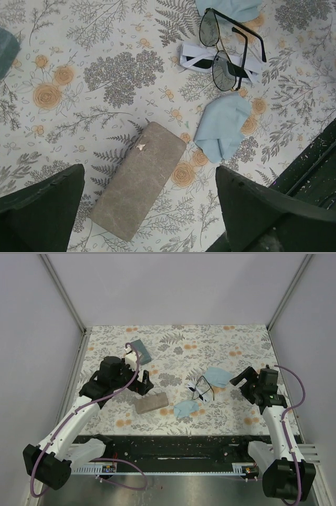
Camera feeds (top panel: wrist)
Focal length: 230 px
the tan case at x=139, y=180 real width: 66 mm
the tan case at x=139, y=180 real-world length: 158 mm
